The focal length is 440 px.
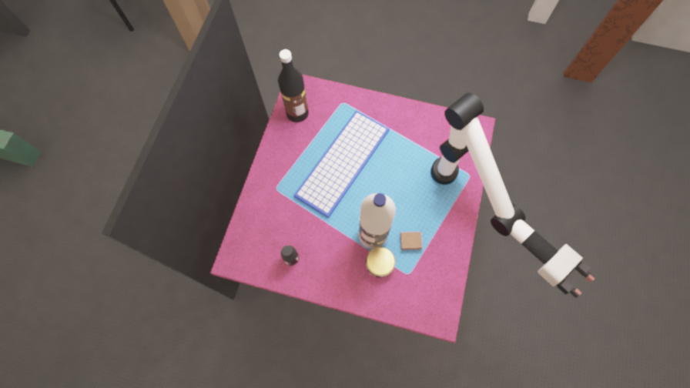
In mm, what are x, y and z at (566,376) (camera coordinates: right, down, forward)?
(987, 815, 1962)

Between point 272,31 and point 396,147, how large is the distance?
1600mm

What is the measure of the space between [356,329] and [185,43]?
1.921 meters

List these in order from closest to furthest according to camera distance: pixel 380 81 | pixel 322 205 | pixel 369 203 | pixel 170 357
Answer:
pixel 369 203 < pixel 322 205 < pixel 170 357 < pixel 380 81

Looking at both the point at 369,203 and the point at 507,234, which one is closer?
the point at 369,203

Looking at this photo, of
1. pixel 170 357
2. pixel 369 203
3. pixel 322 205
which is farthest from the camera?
pixel 170 357

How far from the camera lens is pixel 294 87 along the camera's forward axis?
1279mm

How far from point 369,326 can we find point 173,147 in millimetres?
1270

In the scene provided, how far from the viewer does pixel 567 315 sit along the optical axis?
205.6 centimetres

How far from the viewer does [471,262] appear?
2.147 metres

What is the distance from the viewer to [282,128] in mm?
1451

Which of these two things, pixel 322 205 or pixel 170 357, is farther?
pixel 170 357

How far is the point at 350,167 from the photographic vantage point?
1379 mm

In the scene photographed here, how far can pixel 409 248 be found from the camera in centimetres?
128.2

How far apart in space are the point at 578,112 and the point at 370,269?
6.012ft

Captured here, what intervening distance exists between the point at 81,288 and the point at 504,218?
197.5 cm

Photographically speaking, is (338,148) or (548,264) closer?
(548,264)

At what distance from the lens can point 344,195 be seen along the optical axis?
4.463 ft

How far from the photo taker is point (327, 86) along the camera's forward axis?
1.506 meters

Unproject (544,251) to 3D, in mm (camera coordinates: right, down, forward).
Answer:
(530, 152, 1168)

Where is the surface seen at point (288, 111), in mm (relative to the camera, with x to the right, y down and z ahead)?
(-180, -264, 1403)

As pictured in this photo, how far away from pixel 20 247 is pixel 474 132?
7.463 feet

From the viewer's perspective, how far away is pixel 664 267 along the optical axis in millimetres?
2130
